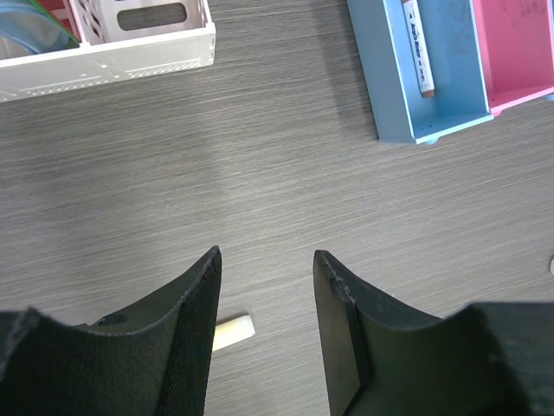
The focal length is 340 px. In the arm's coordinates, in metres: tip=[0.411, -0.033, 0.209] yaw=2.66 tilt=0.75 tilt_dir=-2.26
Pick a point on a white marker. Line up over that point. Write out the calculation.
White marker: pixel (420, 38)
Going straight down, the gripper lands at: (236, 199)
Error right in the image ~ 0.181 m
Error up in the image ~ 0.157 m
Image right, in the arm's axes = (cos(yaw), sin(yaw)) = (cos(2.66), sin(2.66)) = (-0.886, 0.463)
Image up, in the arm's axes = (-sin(yaw), cos(yaw)) = (-0.463, -0.886)
Move = error right * image right + error up * image up = 0.181 * (-0.886, 0.463) + 0.157 * (-0.463, -0.886) = (-0.233, -0.055) m
Target = tip + move = (0.411, -0.033) + (-0.233, -0.055) = (0.178, -0.088) m
Distance to move = sqrt((-0.233)**2 + (-0.055)**2) = 0.239 m
Already lined up (within 0.02 m)? 0.239 >= 0.02, so no
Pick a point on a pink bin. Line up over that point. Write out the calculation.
Pink bin: pixel (514, 28)
Going straight down, the gripper lands at: (236, 199)
Error right in the image ~ 0.265 m
Error up in the image ~ 0.164 m
Image right, in the arm's axes = (cos(yaw), sin(yaw)) = (cos(2.66), sin(2.66)) = (-0.886, 0.463)
Image up, in the arm's axes = (-sin(yaw), cos(yaw)) = (-0.463, -0.886)
Move = error right * image right + error up * image up = 0.265 * (-0.886, 0.463) + 0.164 * (-0.463, -0.886) = (-0.311, -0.023) m
Target = tip + move = (0.411, -0.033) + (-0.311, -0.023) = (0.100, -0.056) m
Distance to move = sqrt((-0.311)**2 + (-0.023)**2) = 0.312 m
Already lined up (within 0.02 m)? 0.312 >= 0.02, so no
